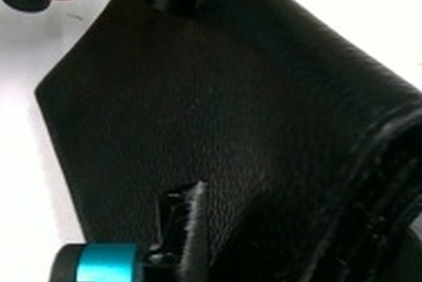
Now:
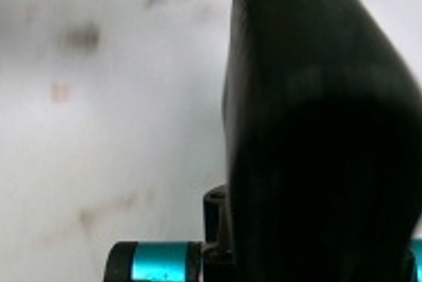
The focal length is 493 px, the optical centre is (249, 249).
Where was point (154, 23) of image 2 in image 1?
out of view
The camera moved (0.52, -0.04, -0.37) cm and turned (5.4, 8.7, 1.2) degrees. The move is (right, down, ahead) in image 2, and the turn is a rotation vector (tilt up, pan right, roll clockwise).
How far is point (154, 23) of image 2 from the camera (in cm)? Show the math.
Same point in image 1: out of view, so can't triangulate
Depth by eye ≈ 30.0 cm
